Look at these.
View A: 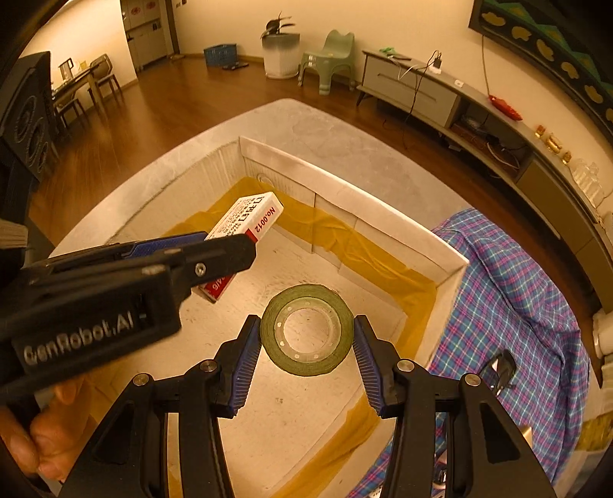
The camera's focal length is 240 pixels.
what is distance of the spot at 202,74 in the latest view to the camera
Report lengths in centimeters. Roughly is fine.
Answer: 191
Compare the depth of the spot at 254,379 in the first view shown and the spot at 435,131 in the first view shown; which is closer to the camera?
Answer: spot at 254,379 in the first view shown
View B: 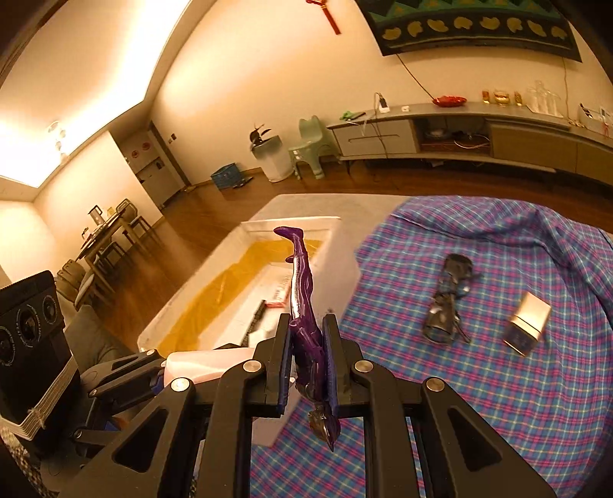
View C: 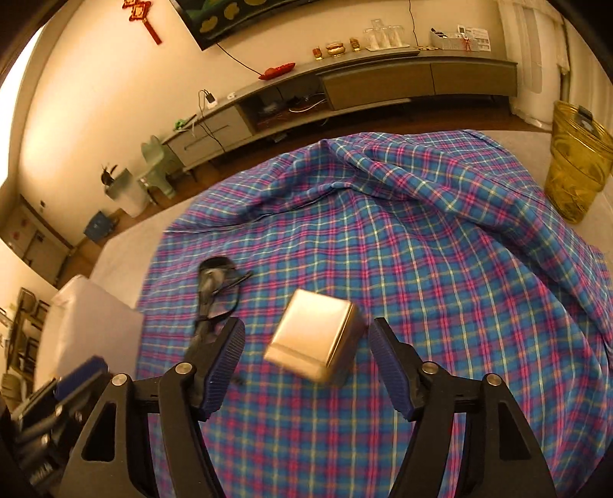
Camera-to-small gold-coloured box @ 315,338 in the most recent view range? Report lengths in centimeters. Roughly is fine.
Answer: 13
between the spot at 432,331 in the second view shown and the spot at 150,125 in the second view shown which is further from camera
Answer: spot at 150,125 in the second view shown
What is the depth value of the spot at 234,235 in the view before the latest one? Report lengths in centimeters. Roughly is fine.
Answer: 43
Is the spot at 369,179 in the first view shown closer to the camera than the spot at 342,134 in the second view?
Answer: yes
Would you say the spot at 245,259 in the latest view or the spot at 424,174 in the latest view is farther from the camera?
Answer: spot at 245,259 in the latest view
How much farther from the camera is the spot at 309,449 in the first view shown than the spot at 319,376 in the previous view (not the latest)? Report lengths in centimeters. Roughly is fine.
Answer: 8
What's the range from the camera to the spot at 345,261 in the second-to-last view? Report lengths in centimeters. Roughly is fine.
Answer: 33
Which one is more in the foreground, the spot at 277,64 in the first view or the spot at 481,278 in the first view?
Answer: spot at 481,278 in the first view
